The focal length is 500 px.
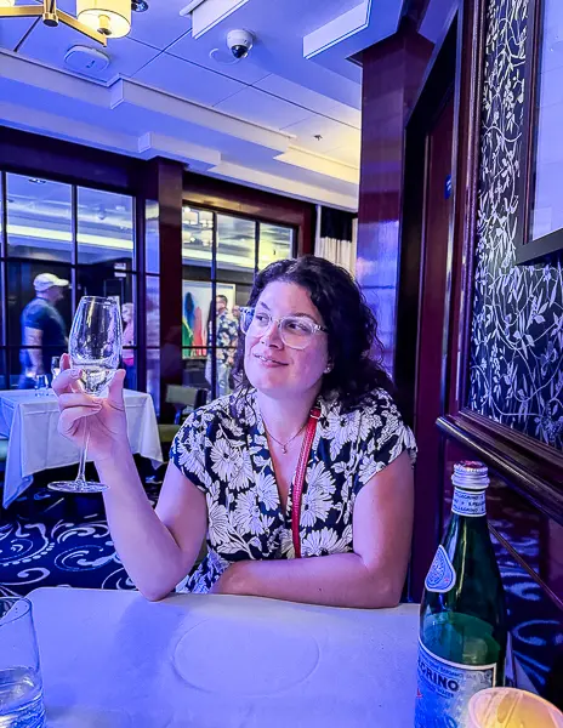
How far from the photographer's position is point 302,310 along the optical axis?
1.22 metres

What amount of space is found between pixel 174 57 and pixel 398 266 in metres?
2.32

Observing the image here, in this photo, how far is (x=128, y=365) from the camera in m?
5.00

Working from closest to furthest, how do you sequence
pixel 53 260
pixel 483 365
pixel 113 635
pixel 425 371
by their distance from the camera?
pixel 113 635, pixel 483 365, pixel 425 371, pixel 53 260

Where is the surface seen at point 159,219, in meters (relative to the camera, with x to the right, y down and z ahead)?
(-1.18, -1.41, 4.83)

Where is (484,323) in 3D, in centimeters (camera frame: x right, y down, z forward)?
(43, -9, 106)

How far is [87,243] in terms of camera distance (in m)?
4.74

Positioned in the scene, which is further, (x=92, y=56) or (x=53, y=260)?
(x=53, y=260)

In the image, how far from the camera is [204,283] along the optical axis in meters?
5.61

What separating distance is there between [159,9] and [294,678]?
3.29 metres

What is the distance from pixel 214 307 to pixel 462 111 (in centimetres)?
463

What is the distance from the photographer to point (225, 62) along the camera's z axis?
319 centimetres

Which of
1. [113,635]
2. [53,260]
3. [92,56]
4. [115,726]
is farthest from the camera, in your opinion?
[53,260]

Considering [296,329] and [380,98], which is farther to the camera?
[380,98]

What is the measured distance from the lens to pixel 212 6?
8.66 feet

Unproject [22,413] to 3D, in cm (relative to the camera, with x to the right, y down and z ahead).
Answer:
(-169, 32, 325)

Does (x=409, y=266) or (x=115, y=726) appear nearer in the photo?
(x=115, y=726)

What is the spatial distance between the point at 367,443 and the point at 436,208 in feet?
4.54

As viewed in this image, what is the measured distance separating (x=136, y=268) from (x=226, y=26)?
9.11 ft

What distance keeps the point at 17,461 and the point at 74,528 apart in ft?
1.92

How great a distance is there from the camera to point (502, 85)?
38.9 inches

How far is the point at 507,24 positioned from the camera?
97 cm

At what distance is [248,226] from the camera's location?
6023 mm
